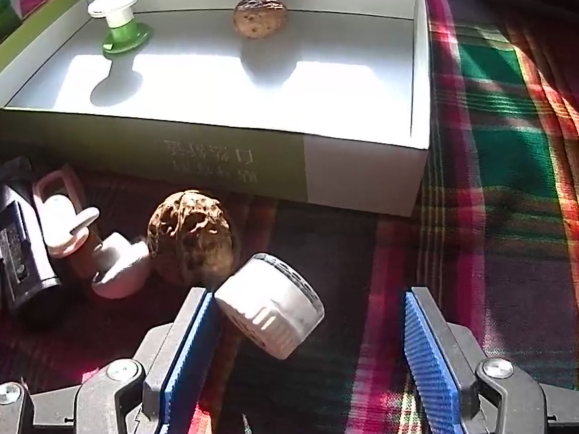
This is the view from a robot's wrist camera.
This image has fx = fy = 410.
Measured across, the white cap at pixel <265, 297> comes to one inch.
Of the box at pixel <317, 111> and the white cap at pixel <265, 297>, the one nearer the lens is the white cap.
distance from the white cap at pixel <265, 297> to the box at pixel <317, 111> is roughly four inches
